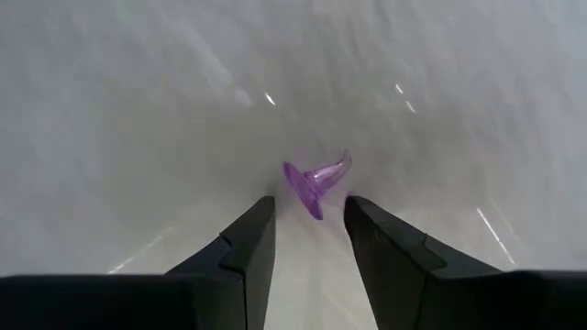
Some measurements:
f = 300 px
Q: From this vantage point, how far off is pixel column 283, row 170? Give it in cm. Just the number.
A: 9.7
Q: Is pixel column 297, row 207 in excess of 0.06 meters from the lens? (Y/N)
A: Y
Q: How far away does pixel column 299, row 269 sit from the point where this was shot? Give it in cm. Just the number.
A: 10.9
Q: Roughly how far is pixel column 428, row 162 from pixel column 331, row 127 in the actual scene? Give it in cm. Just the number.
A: 3.2
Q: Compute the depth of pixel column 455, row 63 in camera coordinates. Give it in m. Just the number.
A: 0.083
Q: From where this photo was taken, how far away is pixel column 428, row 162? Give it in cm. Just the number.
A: 9.3
